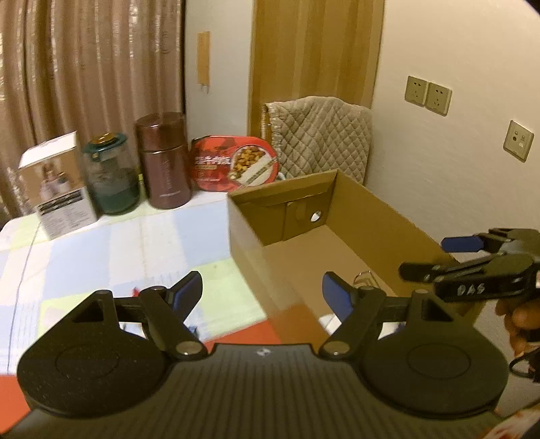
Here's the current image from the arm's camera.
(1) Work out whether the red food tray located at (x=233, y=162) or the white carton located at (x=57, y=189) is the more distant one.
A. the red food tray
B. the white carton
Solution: A
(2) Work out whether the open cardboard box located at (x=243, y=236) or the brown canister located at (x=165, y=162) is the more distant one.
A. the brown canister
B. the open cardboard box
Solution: A
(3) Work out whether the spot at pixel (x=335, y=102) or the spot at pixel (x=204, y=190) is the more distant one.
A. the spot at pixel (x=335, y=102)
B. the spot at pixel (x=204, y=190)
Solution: A
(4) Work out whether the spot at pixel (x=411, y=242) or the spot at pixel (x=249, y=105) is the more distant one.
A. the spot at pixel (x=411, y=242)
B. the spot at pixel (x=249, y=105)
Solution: B
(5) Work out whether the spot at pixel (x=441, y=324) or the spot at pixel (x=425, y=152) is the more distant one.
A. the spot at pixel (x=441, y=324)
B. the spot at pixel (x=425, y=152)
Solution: B
